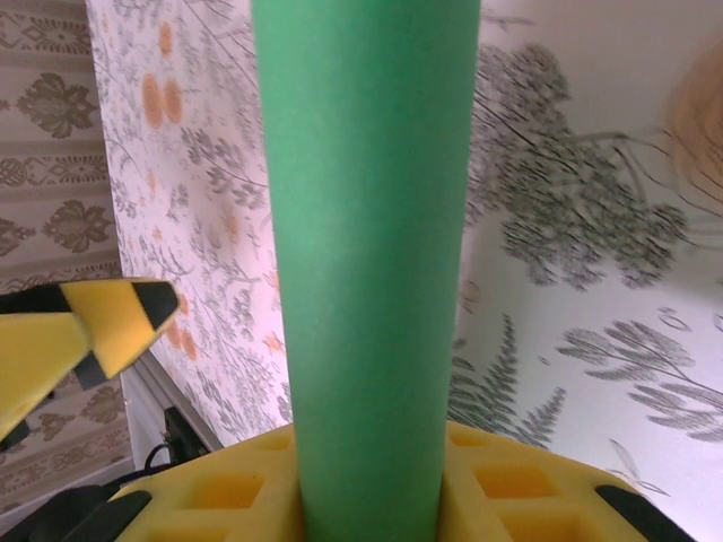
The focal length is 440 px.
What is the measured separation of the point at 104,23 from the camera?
14.70 inches

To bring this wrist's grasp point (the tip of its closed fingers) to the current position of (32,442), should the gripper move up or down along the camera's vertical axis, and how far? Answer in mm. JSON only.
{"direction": "down", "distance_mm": 203}

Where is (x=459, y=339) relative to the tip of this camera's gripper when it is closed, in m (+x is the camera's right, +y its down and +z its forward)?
(0.034, -0.010, 0.072)

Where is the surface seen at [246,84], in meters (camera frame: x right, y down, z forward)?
(-0.062, -0.099, 0.232)

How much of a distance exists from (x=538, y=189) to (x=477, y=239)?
0.027 m

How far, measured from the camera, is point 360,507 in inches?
2.39

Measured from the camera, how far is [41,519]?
12.89 inches

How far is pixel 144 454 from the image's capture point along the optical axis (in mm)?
646

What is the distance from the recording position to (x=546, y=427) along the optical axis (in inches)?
5.73

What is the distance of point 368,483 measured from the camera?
59 millimetres

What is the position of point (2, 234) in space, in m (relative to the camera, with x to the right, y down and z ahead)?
(-0.414, -0.042, 0.498)

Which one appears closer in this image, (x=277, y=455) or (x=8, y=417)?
(x=277, y=455)

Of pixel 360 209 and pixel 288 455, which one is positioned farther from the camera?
pixel 288 455

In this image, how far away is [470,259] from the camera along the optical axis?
0.503ft

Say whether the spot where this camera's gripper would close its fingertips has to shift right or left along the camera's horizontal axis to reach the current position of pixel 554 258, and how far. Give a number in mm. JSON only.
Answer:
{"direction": "right", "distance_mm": 55}

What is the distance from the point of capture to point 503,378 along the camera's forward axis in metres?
0.154

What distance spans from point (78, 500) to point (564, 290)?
0.395 metres

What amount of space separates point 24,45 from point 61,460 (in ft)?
1.824

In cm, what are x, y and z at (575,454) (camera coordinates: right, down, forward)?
(6.7, 5.9, 14.0)

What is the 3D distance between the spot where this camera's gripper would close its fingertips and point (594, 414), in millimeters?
79

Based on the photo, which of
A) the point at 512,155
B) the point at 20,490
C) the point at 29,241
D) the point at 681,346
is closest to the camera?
the point at 681,346

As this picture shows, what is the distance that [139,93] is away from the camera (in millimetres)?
347

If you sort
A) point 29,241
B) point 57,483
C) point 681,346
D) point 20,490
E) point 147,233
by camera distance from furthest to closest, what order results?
point 57,483 > point 20,490 > point 29,241 > point 147,233 > point 681,346

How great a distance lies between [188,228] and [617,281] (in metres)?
0.298

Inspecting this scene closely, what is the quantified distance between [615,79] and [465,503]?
0.347 feet

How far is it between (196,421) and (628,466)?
1.296 ft
